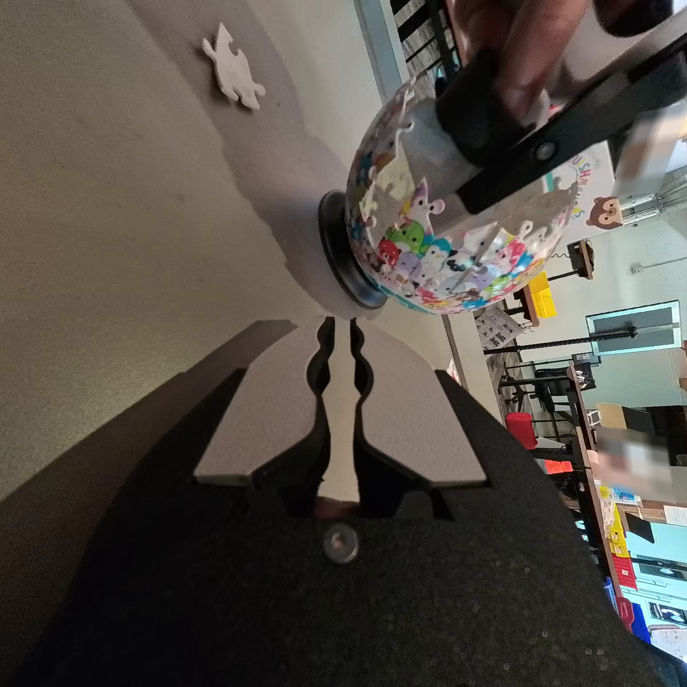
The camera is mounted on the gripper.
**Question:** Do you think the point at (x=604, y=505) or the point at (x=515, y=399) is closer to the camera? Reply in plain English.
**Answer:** The point at (x=604, y=505), I think.

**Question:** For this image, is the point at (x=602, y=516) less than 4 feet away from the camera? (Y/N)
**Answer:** N

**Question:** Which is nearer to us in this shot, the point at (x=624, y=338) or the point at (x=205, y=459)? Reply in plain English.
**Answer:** Closer: the point at (x=205, y=459)

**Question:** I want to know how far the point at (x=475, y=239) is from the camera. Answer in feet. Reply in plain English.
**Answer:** The depth is 0.4 feet.

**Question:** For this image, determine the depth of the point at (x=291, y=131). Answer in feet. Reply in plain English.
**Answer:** 0.6 feet or so.

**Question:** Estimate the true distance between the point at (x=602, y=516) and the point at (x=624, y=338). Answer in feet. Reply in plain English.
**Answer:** The distance is about 4.9 feet.

